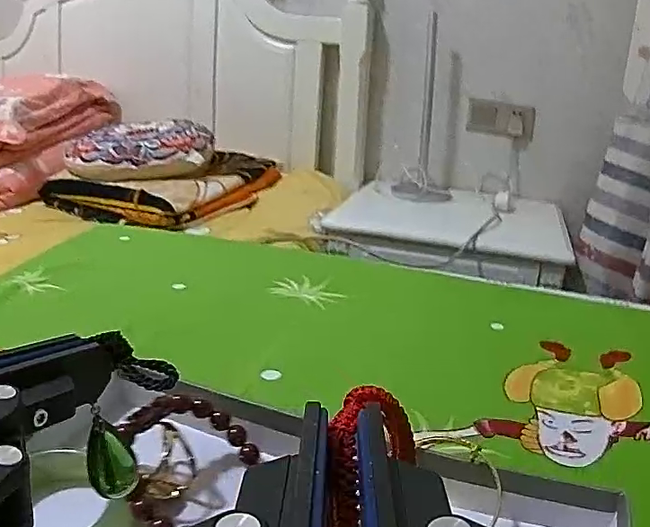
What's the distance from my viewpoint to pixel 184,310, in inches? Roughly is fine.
Pixel 184,310 sits about 17 in away.
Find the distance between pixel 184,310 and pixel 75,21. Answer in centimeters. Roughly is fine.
About 159 cm apart.
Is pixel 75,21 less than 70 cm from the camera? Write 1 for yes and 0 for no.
0
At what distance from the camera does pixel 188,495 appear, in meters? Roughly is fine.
Somewhere near 0.25 m.
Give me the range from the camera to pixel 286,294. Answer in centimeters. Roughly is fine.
I'd estimate 47 cm.
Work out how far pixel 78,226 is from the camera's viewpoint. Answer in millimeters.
1144 mm or so.
